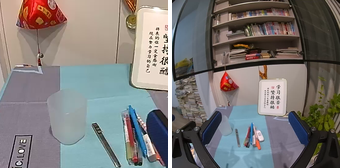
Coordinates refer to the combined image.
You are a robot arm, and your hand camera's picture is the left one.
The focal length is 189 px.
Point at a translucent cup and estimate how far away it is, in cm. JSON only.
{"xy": [67, 116], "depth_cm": 32.4}
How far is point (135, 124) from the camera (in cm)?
37.9
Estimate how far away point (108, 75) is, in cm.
59.9
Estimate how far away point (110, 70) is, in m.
0.62
